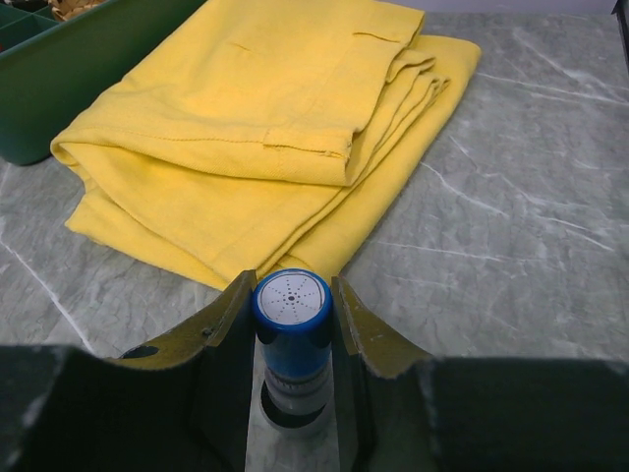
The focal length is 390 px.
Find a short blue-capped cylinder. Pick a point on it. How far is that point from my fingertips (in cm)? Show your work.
Where the fingertips would meet: pixel (297, 284), depth ~ 14.9 cm
Short blue-capped cylinder: pixel (291, 302), depth ~ 11.6 cm
Forward = object depth - fingertip depth = 11.6 - 14.9 = -3.3 cm
Right of the fingertips ~ -0.1 cm
Down from the fingertips ~ 0.2 cm
Straight-line distance = sqrt(forward**2 + right**2 + down**2) = sqrt((-3.3)**2 + (-0.1)**2 + 0.2**2) = 3.3 cm
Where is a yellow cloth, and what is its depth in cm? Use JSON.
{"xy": [260, 142], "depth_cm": 24.1}
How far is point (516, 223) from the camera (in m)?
0.228
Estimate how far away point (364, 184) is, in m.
0.245
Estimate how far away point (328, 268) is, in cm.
20.7
